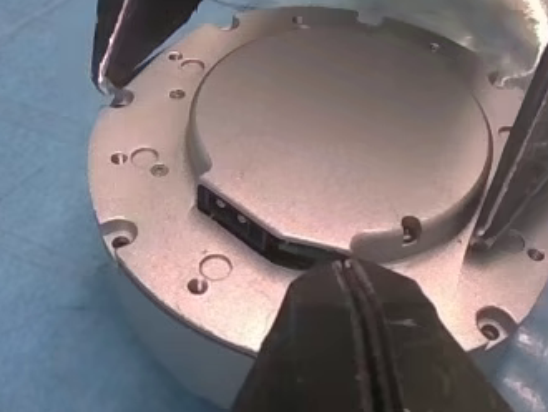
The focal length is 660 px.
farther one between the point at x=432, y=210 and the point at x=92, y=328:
The point at x=92, y=328.
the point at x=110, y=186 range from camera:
12 centimeters.
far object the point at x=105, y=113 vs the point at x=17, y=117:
The point at x=17, y=117.
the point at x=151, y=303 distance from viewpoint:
11 centimeters.
